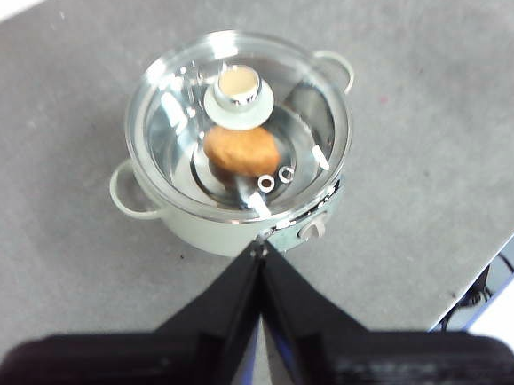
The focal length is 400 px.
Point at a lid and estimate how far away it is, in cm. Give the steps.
Pixel: (238, 127)
Opposite edges: (137, 90), (341, 165)
Size in pixels = √((341 − 137)² + (165 − 90)²) = 217 px
Actual size ≈ 23.4 cm
Distance = focal length × actual size ÷ size in pixels = 400 × 23.4 ÷ 217 = 43.1 cm
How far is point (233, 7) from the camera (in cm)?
69.8
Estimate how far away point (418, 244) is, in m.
0.517
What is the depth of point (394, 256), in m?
0.509
